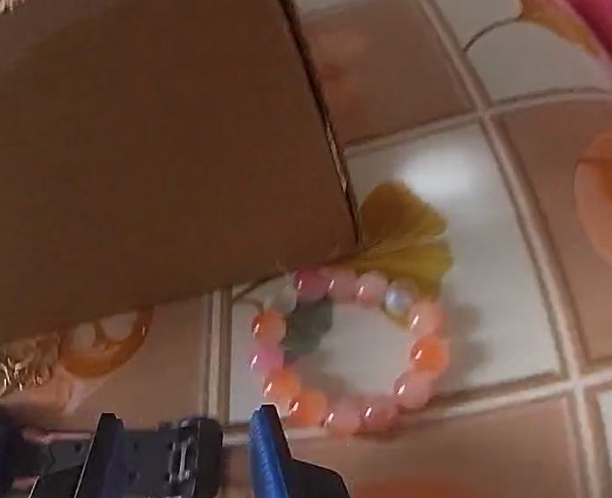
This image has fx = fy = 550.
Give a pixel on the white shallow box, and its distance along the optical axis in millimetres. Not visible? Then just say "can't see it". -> can't see it
What is the depth value of the surface at (468, 32)? -> 203 millimetres
Where in the image can you see the cardboard box? Not visible? Then just say "can't see it". -> (48, 172)
